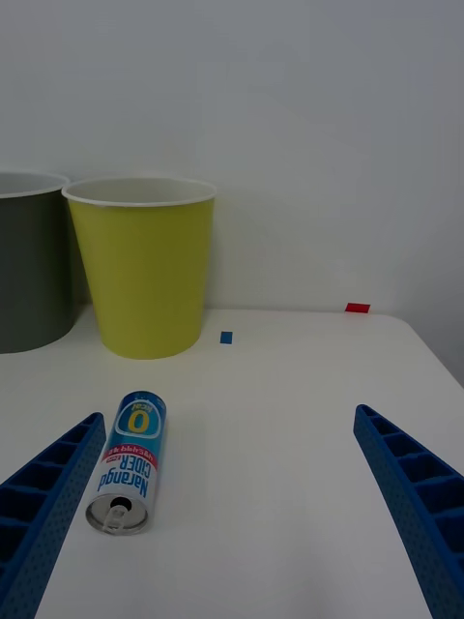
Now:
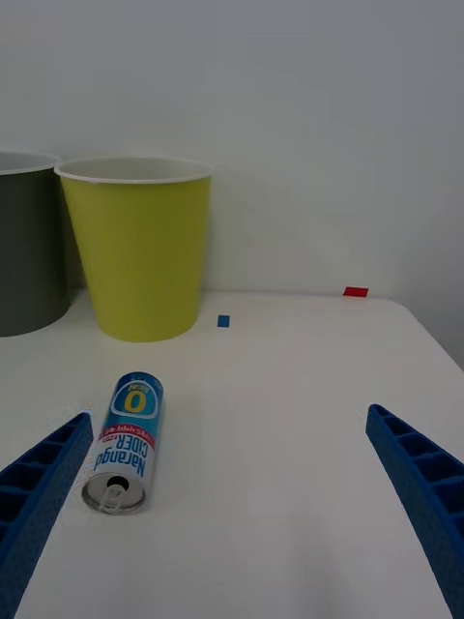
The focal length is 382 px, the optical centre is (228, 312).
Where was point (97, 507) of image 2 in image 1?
[100, 527]
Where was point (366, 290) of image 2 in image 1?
[368, 306]
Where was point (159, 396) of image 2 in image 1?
[162, 415]
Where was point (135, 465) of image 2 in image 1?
[138, 486]
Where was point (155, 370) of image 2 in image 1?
[158, 390]
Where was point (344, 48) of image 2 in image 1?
[344, 73]
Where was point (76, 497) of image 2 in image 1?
[81, 517]
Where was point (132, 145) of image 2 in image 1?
[137, 166]
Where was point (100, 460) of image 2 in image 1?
[103, 481]
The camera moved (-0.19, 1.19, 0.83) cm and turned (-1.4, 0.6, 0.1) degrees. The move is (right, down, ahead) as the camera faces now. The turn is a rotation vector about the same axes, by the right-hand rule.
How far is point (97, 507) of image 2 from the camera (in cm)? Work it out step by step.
Match in image 1: (100, 527)
Lens distortion: small
Without the rotation = (100, 527) rotated by (1.4, -0.6, -0.1) degrees = (98, 516)
Disparity in y = 516 - 507 = 9 px, too small to triangulate
Depth by eye ~ 31.2 cm
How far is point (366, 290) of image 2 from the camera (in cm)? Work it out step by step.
Match in image 1: (368, 306)
Lens distortion: small
Without the rotation = (368, 306) rotated by (1.4, -0.6, -0.1) degrees = (364, 296)
Disparity in y = 296 - 290 = 6 px, too small to triangulate
Depth by eye ~ 71.3 cm
